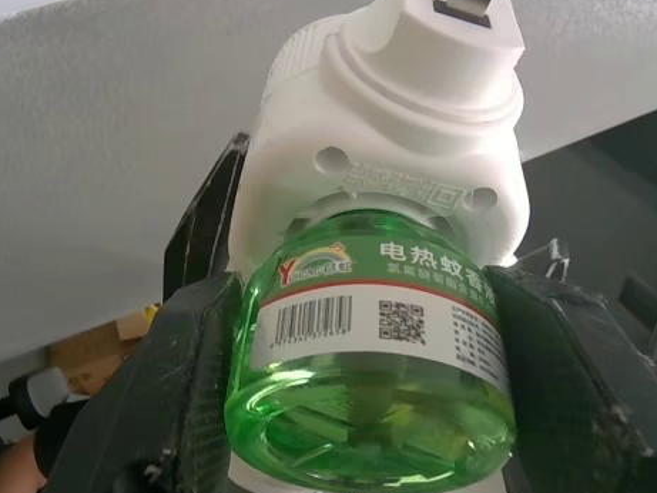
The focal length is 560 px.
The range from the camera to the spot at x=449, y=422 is 7.5 centimetres.
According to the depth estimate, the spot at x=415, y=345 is 7.1 centimetres from the camera.
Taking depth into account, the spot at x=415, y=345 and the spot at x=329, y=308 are 1.2 centimetres apart.
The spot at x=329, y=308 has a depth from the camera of 7.4 centimetres.
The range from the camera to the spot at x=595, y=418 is 6.4 centimetres.
